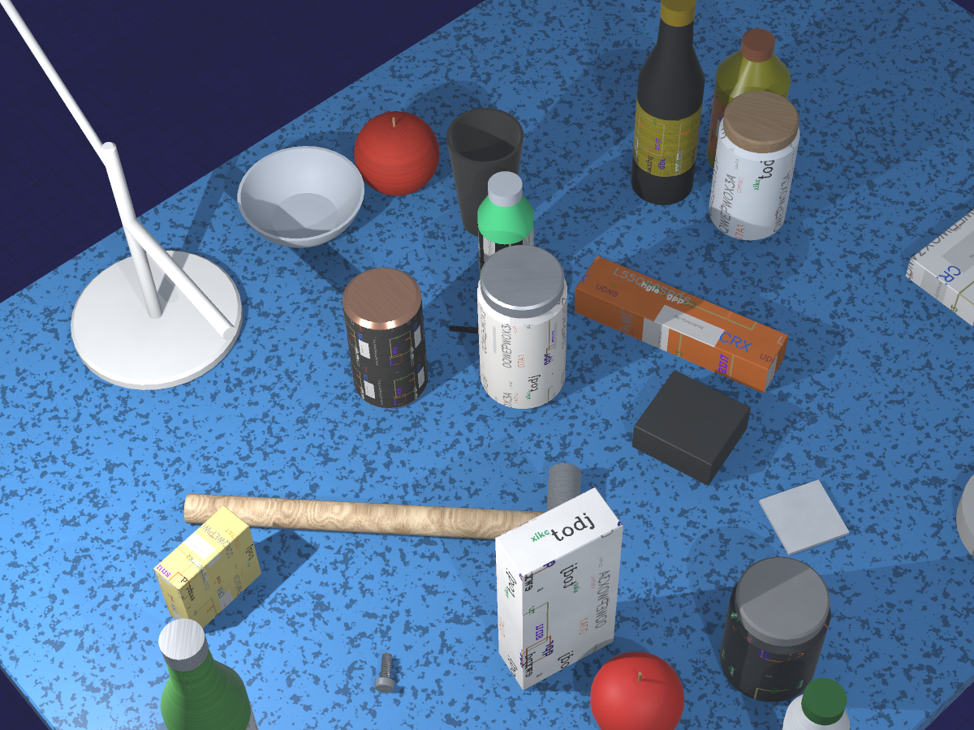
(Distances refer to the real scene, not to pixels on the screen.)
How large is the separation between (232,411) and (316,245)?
0.187 metres

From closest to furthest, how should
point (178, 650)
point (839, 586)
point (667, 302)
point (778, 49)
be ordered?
point (178, 650) → point (839, 586) → point (667, 302) → point (778, 49)

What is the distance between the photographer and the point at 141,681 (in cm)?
135.6

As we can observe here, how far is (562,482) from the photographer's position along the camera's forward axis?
56.17 inches

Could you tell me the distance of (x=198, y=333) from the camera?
1542 mm

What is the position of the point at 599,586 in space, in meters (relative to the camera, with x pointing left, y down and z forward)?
(-0.084, 0.165, 1.277)

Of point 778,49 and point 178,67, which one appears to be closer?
point 778,49

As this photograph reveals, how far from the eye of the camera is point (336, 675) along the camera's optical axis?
1.356m

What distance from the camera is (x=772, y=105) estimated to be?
1529 mm

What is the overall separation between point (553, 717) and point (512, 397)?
0.955 feet

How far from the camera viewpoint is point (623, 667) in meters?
1.286

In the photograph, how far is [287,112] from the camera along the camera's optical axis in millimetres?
2873

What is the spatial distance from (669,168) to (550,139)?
14.8cm

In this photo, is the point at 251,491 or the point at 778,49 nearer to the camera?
the point at 251,491

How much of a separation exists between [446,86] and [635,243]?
0.914 feet

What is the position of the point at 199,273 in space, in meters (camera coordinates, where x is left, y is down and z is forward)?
(0.266, -0.084, 1.583)

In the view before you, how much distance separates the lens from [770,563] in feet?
4.215
